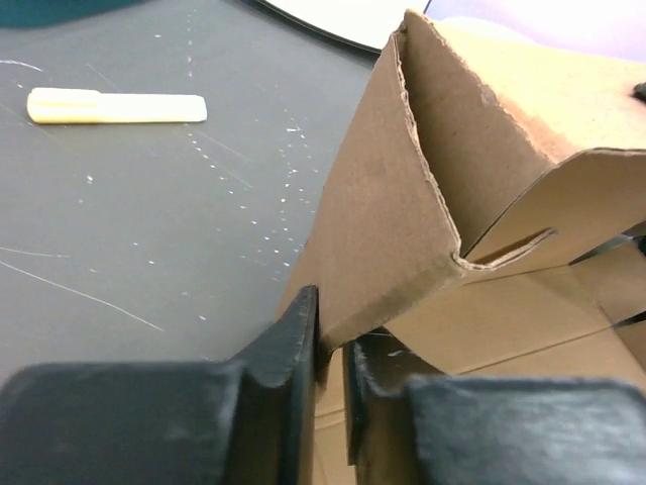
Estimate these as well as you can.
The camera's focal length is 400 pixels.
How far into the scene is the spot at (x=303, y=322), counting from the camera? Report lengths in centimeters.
Depth: 10.4 cm.

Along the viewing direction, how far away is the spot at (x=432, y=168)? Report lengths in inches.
The spot at (x=432, y=168) sits about 3.6 in away.

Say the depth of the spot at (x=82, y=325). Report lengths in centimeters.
I'd say 20.8 cm.

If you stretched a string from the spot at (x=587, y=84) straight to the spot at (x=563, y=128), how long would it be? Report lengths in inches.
Best guess: 2.0 in.

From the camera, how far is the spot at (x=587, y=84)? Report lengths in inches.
Estimated at 4.4 in.

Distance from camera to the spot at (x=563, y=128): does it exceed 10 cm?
No.

